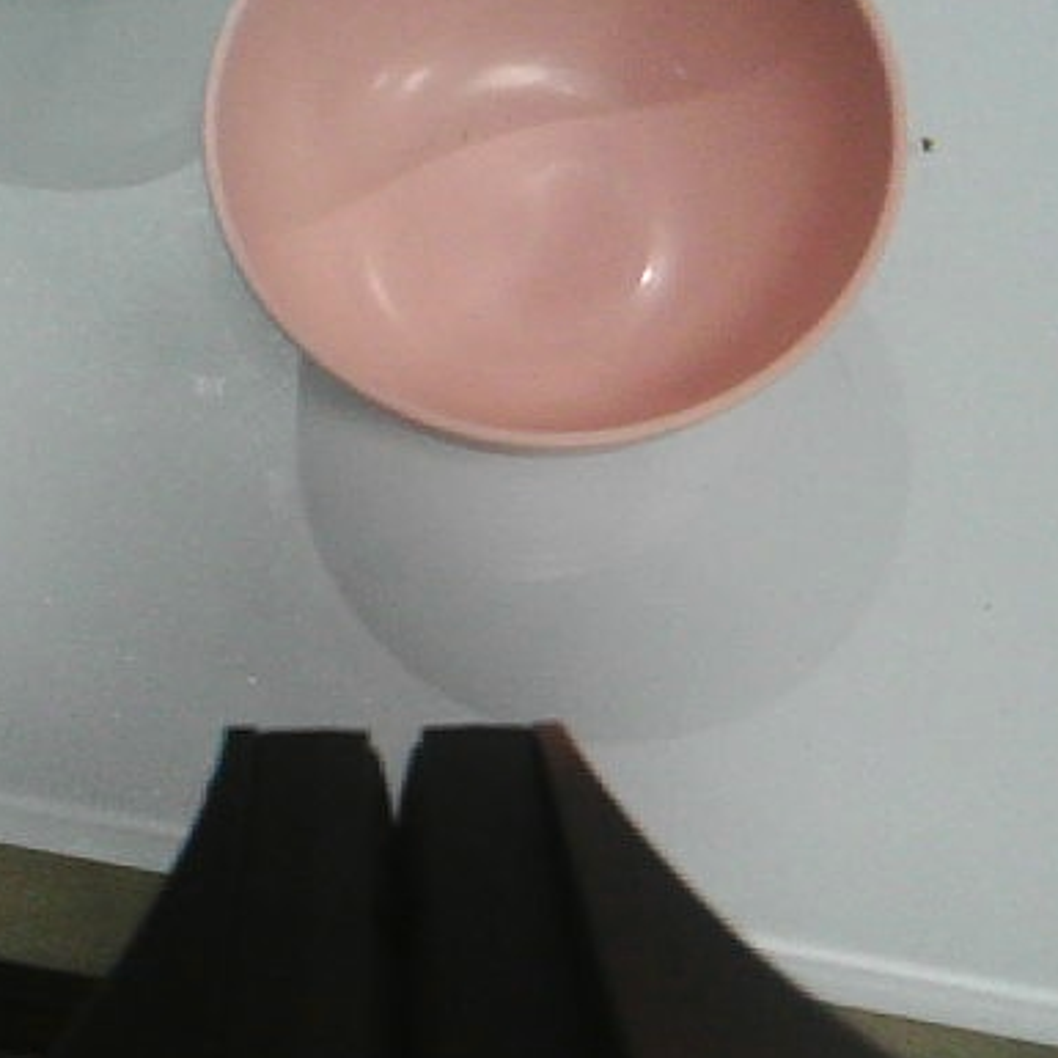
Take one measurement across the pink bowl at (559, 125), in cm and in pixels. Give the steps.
Actual span ≈ 13.7 cm
Opposite edges: (207, 142), (902, 142)
Span in pixels = 902 - 207 = 695 px
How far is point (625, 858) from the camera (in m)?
0.089
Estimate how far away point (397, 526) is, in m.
0.302
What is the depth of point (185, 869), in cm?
9.0
